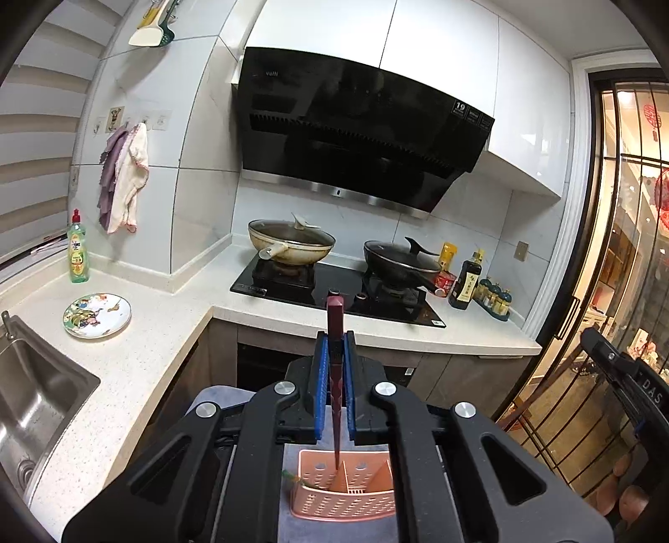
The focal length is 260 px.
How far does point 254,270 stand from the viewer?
878 millimetres

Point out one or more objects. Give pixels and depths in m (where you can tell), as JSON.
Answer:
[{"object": "steel sink", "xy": [37, 401]}, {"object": "pink slotted holder", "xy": [343, 497]}, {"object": "chopstick", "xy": [335, 376]}, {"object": "cream pan", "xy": [290, 244], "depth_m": 0.778}, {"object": "black pan", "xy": [399, 261], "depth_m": 0.865}, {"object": "black hood", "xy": [355, 130], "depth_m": 0.762}]

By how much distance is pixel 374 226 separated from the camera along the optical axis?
1.205m

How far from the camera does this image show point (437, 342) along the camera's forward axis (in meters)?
0.747

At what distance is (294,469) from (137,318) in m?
0.489

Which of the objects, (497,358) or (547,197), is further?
(547,197)

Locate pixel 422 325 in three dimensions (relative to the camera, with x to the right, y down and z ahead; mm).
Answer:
(302, 189, 839)

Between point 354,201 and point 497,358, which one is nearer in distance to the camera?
point 497,358

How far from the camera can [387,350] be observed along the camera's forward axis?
2.456 ft

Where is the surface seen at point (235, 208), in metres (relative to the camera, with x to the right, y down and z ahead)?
(-0.474, -0.296, 1.127)

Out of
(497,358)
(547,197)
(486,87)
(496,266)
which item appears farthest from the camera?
(496,266)

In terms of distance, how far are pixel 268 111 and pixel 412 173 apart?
0.617 m

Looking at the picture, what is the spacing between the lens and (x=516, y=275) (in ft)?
3.580

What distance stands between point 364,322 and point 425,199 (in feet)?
2.107

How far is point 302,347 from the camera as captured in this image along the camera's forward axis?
2.372ft

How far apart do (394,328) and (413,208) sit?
602 millimetres

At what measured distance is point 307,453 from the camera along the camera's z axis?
0.835 ft

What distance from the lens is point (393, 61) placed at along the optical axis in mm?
614
